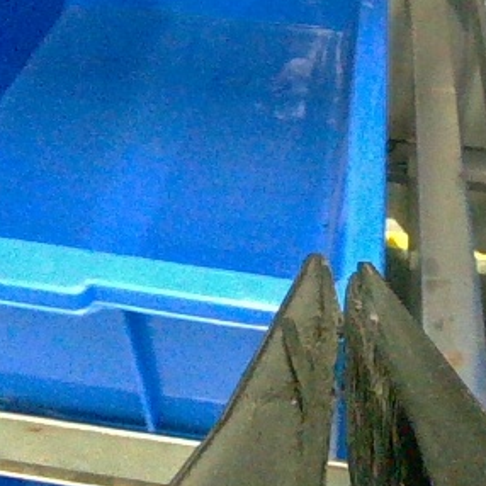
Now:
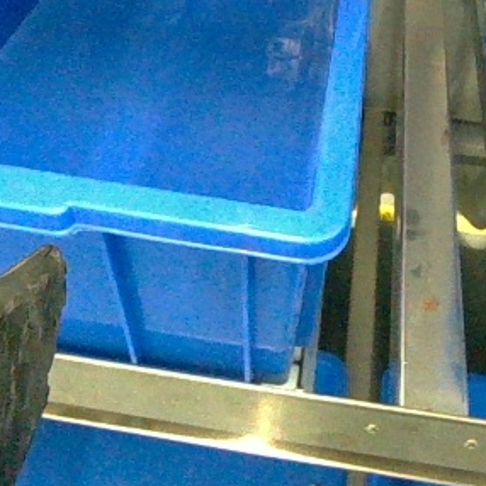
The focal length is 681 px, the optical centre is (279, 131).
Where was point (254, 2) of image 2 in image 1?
[258, 40]
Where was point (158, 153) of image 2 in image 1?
[168, 204]
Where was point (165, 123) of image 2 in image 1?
[174, 170]
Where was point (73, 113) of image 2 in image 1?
[79, 161]
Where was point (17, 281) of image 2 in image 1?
moved
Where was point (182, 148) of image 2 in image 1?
[192, 197]
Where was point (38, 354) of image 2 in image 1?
on the gripper
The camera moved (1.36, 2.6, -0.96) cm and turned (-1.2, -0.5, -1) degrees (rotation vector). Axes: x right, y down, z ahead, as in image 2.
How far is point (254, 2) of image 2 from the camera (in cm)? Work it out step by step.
In image 1: (258, 40)
Lens distortion: small
With the camera's turn undone = (258, 40) rotated by (1.2, 0.5, 1) degrees = (266, 25)
Shift in y = 25 - 2 = 23 px
Pixels from centre = 25 - 131 = -106 px
Depth = (focal length × move down - pixels from centre × move ahead) / shift = (681 × 2.6 - (-106) × (-0.96)) / 23 = (1770.6 - 101.76) / 23 = 1668.84 / 23 = 72.6 cm
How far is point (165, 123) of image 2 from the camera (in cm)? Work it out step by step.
In image 1: (174, 170)
Lens distortion: small
With the camera's turn undone = (174, 170) rotated by (1.2, 0.5, 1) degrees = (180, 154)
Shift in y = 154 - 123 = 31 px
Pixels from centre = 154 - 131 = 23 px
Depth = (focal length × move down - pixels from centre × move ahead) / shift = (681 × 2.6 - 23 × (-0.96)) / 31 = (1770.6 - (-22.08)) / 31 = 1792.68 / 31 = 57.8 cm
